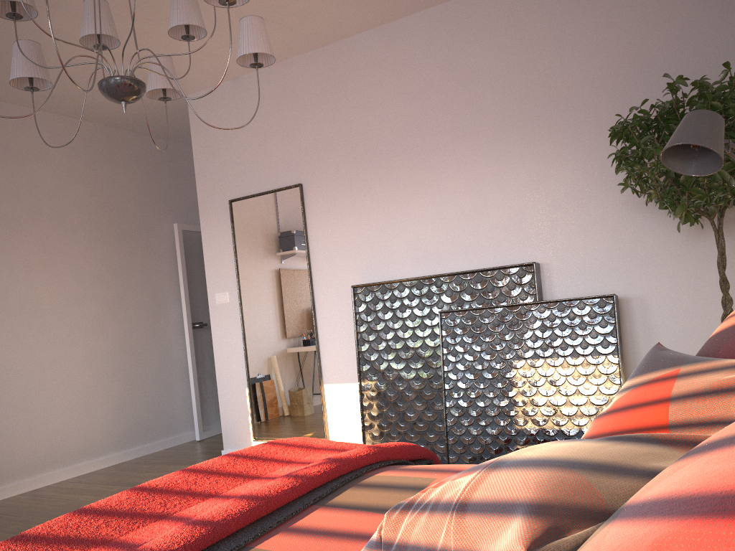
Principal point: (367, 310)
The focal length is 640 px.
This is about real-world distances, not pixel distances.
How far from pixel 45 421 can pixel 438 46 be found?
393 centimetres

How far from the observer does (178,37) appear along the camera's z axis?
2.74 meters

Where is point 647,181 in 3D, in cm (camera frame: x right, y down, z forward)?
(129, -59, 293)

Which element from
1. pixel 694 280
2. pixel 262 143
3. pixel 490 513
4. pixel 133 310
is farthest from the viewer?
pixel 133 310

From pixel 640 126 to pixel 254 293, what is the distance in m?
2.89

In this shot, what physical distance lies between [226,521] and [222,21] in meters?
3.35

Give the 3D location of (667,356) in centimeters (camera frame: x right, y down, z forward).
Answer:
(74, 11, 157)

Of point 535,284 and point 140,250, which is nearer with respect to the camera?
point 535,284

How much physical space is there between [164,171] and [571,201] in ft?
13.3

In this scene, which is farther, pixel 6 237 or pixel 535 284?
pixel 6 237

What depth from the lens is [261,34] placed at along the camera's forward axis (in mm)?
2586

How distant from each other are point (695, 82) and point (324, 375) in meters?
2.86

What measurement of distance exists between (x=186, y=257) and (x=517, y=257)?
11.5ft

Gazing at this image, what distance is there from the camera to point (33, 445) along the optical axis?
4.75 metres

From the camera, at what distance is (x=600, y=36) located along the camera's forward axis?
3.50m

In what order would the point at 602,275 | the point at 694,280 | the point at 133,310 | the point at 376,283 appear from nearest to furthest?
the point at 694,280
the point at 602,275
the point at 376,283
the point at 133,310

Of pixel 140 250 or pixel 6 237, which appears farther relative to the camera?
pixel 140 250

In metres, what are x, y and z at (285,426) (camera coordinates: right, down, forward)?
(-0.61, 0.86, 4.71)

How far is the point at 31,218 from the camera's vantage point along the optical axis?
16.1 feet

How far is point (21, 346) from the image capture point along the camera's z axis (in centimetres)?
474

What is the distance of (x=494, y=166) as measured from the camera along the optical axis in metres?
3.83

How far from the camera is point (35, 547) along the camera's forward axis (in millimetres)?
1414

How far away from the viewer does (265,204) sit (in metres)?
4.71
